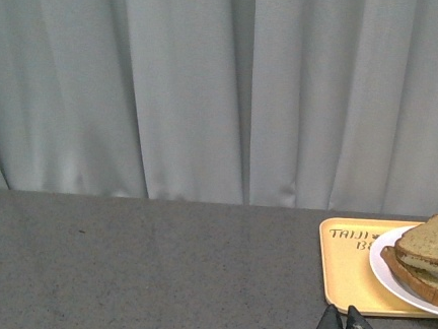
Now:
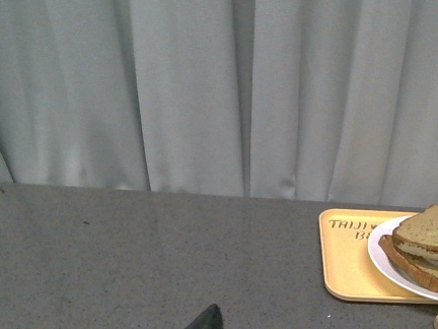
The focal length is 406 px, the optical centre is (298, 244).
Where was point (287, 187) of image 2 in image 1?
[287, 195]
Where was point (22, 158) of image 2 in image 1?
[18, 165]
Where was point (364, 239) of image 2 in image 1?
[365, 249]
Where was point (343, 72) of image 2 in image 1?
[344, 79]
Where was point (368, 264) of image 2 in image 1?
[370, 276]
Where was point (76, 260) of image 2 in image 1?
[71, 271]
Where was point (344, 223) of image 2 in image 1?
[345, 233]
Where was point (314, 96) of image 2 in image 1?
[315, 104]
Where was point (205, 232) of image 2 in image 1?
[203, 241]
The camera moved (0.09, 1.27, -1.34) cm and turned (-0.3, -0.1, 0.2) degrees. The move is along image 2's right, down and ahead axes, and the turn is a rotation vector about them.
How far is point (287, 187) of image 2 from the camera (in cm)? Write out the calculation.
Same point in image 1: (287, 195)
Lens distortion: small
Without the rotation = (287, 195) rotated by (0.3, 0.1, -0.2) degrees = (288, 193)
Parallax in y = 193 - 187 = 6 px, too small to triangulate
Depth: about 74.2 cm
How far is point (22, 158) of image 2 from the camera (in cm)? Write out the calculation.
Same point in image 1: (18, 165)
Lens distortion: too large to triangulate
Depth: about 73.1 cm
